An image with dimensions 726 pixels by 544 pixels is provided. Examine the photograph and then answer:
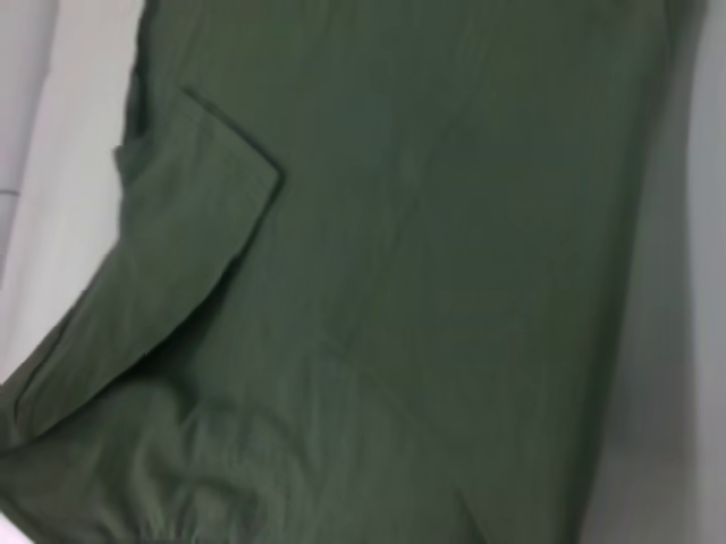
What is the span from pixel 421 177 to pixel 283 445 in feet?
0.515

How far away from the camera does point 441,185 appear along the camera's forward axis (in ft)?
1.026

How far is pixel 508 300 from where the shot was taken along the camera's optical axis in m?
0.275

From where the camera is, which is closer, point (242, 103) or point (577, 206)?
point (577, 206)

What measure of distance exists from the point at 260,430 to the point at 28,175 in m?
0.626

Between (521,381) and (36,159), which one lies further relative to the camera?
(36,159)

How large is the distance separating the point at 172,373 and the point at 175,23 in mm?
308

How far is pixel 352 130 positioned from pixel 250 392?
15.9 cm

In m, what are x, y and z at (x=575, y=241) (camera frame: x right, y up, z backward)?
(0.078, 0.012, -0.259)

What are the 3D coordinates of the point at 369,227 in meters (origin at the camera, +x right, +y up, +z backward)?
(0.000, 0.024, -0.345)

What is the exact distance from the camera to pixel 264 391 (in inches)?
15.08

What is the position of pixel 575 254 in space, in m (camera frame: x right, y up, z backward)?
(0.077, 0.008, -0.258)

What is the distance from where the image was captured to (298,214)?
39.4 centimetres

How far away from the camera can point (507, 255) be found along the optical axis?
279 mm

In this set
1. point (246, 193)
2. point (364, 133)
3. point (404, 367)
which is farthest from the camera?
point (246, 193)

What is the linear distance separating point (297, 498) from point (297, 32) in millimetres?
278

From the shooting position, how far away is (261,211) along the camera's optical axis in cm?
42.4

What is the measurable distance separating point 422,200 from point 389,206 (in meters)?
0.022

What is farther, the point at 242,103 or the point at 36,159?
the point at 36,159

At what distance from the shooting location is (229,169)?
18.21 inches

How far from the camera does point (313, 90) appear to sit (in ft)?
1.333

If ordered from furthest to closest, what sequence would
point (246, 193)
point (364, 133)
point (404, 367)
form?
1. point (246, 193)
2. point (364, 133)
3. point (404, 367)

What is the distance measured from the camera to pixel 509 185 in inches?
11.20
